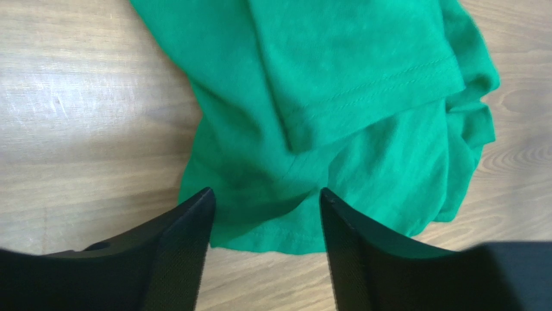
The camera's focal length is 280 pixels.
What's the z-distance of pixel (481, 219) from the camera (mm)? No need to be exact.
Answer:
329 mm
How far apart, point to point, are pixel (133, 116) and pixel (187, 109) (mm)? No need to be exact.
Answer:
31 mm
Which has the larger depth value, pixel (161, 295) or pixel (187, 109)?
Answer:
Pixel (187, 109)
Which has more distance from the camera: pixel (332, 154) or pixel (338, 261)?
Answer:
Pixel (332, 154)
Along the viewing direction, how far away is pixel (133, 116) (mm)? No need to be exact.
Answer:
158 mm
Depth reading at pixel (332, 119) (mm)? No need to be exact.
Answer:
143 mm
